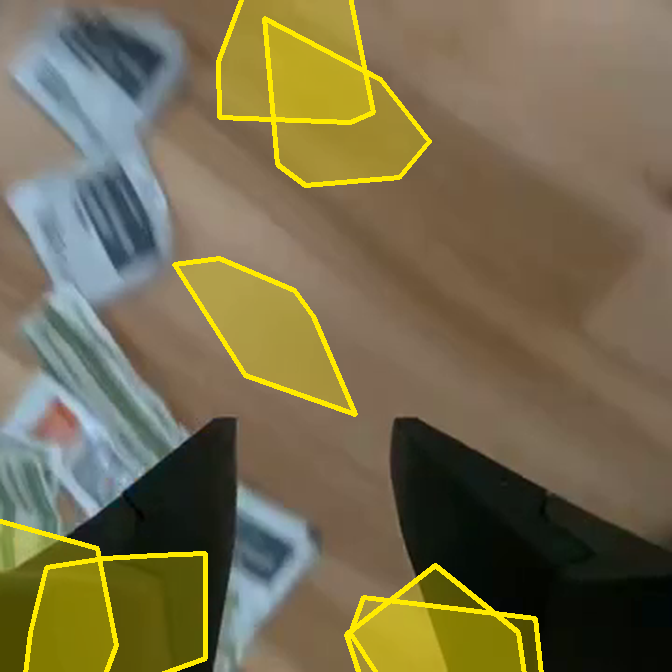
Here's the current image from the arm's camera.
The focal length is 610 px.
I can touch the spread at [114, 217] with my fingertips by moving 0.065 metres to the left, 0.020 metres up and 0.122 metres forward.
